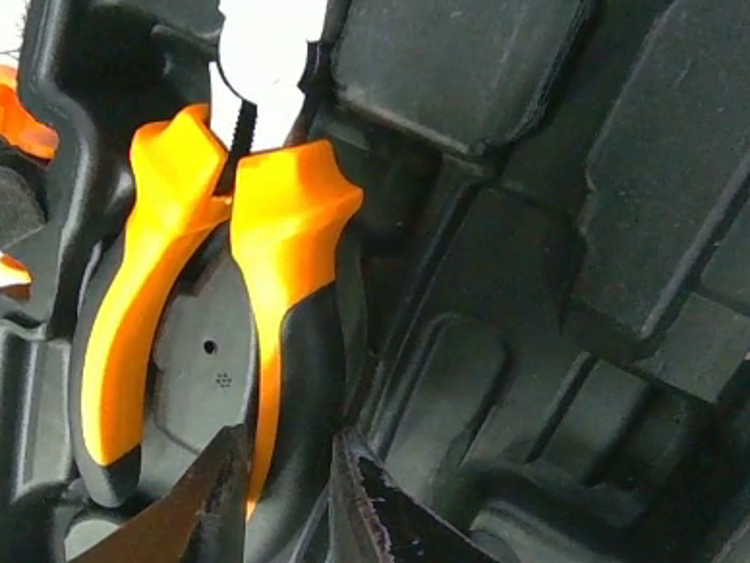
Q1. Determine how far the end effector tips are from the pliers located at (288, 204).
A1. ~5.1 centimeters

